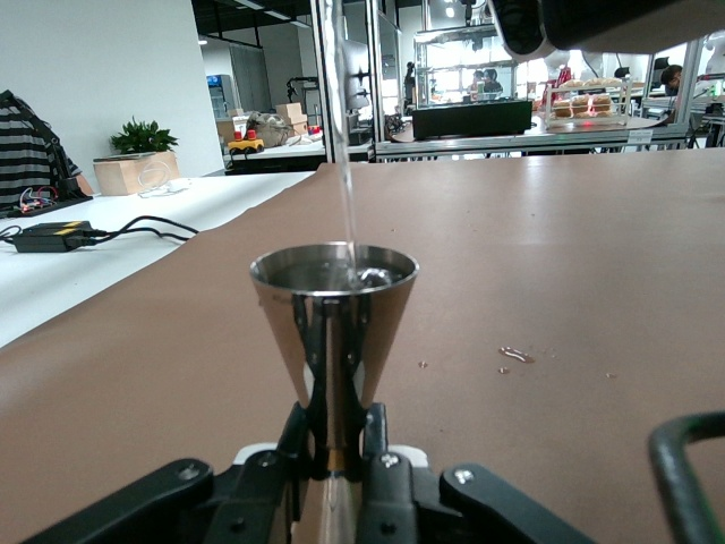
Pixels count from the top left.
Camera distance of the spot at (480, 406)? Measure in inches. 11.2 inches.
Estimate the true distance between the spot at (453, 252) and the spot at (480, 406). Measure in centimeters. 29.9 centimeters.
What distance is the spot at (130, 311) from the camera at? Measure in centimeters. 47.0 centimeters.
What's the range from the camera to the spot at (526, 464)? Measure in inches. 9.3 inches.
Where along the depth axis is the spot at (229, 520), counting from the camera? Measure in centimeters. 8.7 centimeters.
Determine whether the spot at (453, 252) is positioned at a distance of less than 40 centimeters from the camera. No.
